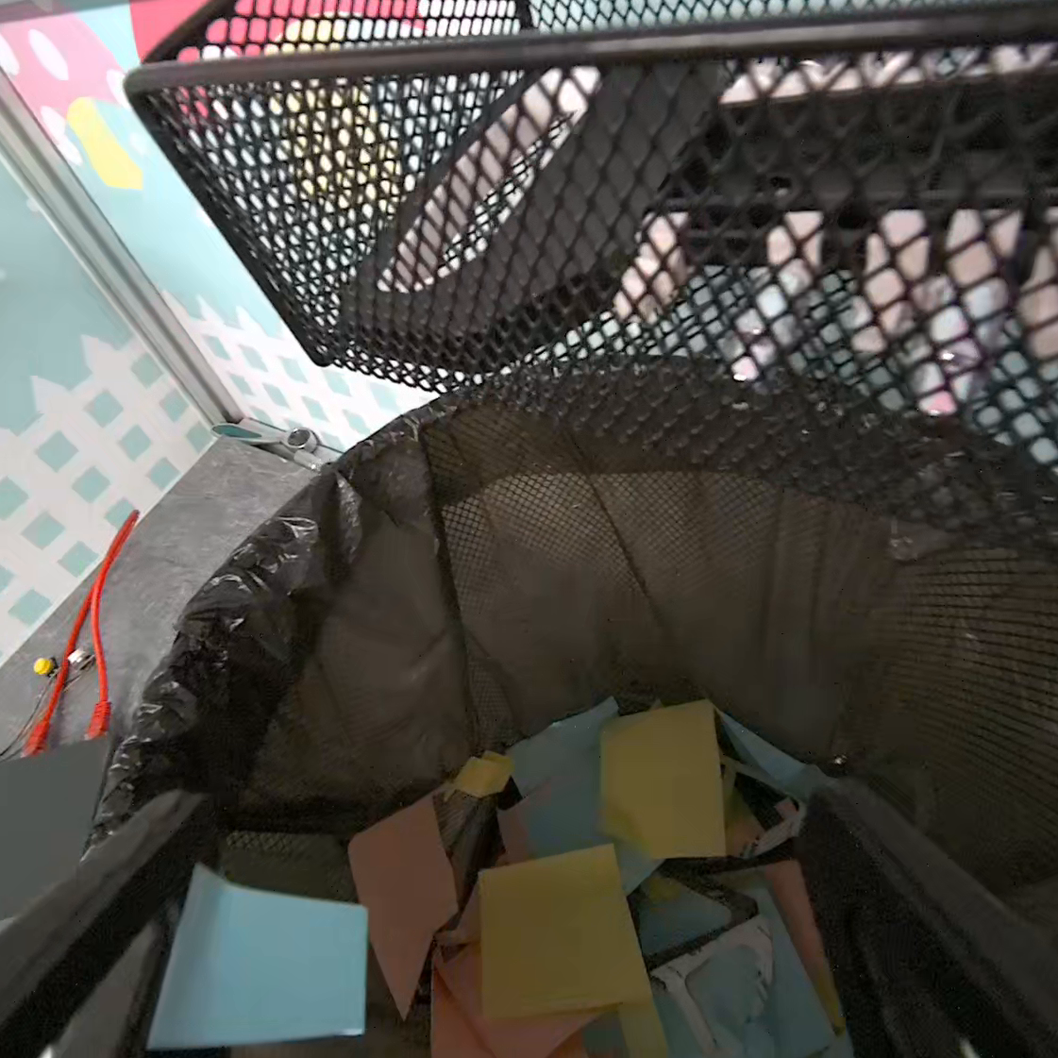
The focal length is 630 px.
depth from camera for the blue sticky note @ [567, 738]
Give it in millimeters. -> 388 millimeters
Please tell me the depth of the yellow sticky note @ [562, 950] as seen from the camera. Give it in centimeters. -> 31.3 centimeters
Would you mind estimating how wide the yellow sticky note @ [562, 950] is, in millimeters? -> 76 millimeters
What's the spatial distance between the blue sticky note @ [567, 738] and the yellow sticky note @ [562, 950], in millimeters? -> 103 millimeters
